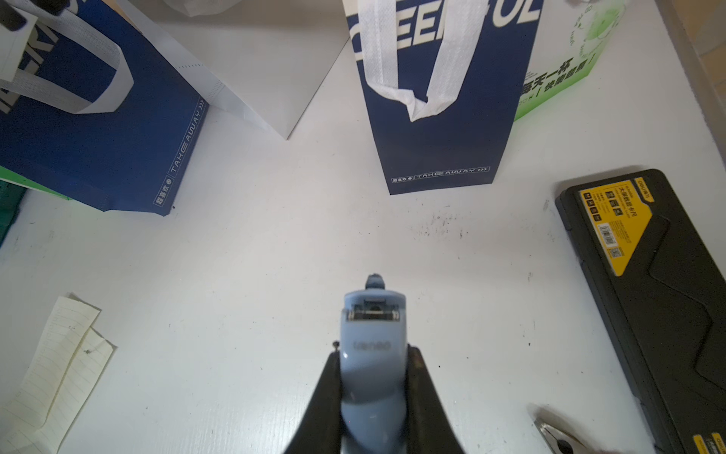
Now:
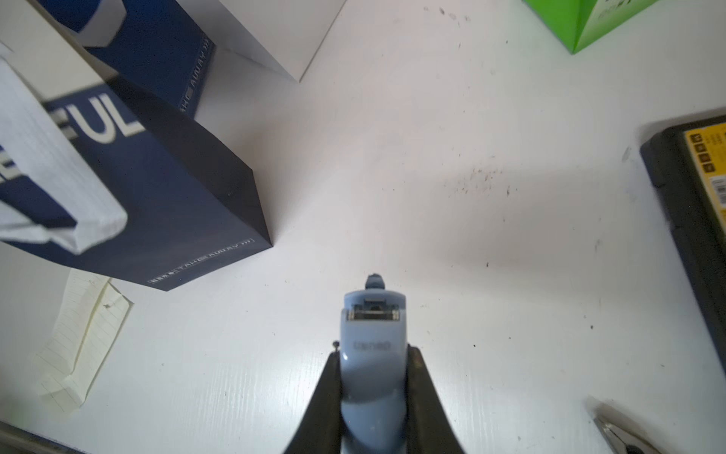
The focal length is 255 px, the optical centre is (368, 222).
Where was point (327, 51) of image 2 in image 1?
[310, 114]
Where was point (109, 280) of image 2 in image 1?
[91, 325]
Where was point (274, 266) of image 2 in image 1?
[262, 303]
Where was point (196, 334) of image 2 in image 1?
[183, 373]
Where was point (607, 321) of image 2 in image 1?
[540, 338]
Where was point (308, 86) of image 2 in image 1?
[294, 143]
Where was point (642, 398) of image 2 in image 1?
[569, 401]
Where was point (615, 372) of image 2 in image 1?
[548, 381]
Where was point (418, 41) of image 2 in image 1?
hidden
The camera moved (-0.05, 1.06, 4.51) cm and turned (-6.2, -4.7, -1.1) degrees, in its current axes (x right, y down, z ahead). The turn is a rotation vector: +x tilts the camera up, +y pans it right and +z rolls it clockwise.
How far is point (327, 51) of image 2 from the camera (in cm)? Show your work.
In image 1: (310, 114)
Lens distortion: small, but non-square pixels can throw off triangulation
Estimated depth ≈ 32.0 cm
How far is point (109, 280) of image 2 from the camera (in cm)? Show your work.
In image 1: (91, 325)
Lens distortion: small
Corrected for the turn = (91, 325) rotated by (6.2, 4.7, 1.1) degrees = (140, 283)
Parallax in x = 140 − 109 = 31 px
Pixels from centre = 140 − 368 = -228 px
Depth = (focal length × move right − pixels from centre × move ahead) / parallax = (255 × (-0.05) − (-228) × 4.51) / 31 = (-12.75 − (-1028.28)) / 31 = 1015.53 / 31 = 32.8 cm
